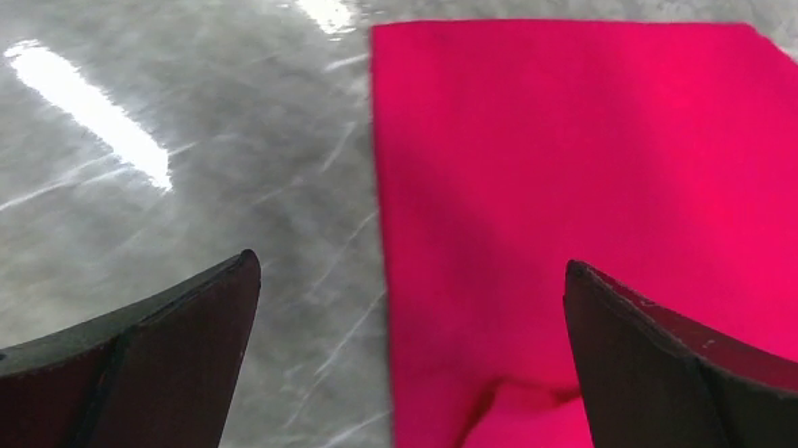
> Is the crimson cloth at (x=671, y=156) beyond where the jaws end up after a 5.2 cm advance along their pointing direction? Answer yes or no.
yes
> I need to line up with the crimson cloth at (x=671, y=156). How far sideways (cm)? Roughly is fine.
right 11 cm
